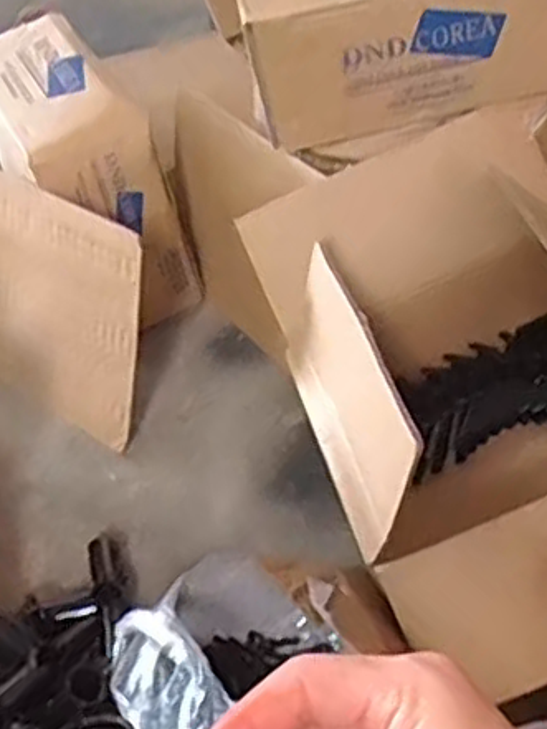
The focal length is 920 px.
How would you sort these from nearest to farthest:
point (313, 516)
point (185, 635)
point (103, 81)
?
point (185, 635) < point (313, 516) < point (103, 81)

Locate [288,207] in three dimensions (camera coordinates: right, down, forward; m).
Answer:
(0.016, -0.162, 0.949)

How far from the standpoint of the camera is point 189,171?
3.827 ft

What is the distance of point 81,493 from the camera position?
1.01 m

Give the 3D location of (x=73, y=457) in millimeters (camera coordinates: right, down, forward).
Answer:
(-223, 103, 1047)

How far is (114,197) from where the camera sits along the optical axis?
1.03 meters

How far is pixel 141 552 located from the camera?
0.93 meters

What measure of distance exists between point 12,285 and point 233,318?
271 millimetres

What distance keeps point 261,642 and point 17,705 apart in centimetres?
20.7

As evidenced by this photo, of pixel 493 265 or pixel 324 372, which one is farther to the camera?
pixel 493 265

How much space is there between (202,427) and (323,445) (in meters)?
0.25

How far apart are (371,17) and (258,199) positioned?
29.8 cm

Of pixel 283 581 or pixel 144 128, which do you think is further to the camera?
pixel 144 128

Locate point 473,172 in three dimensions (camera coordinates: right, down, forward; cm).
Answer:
(20.7, -19.9, 94.6)

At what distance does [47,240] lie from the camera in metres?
1.02

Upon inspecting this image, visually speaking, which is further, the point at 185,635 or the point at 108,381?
the point at 108,381

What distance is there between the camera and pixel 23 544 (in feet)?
3.18

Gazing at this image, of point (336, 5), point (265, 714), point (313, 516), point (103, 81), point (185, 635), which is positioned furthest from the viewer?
point (103, 81)

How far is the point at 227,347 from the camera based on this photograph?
3.772ft

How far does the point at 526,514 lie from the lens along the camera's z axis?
2.391 feet

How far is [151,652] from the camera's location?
74.4cm

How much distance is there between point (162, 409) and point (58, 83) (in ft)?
1.28

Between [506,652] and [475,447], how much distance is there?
238 millimetres
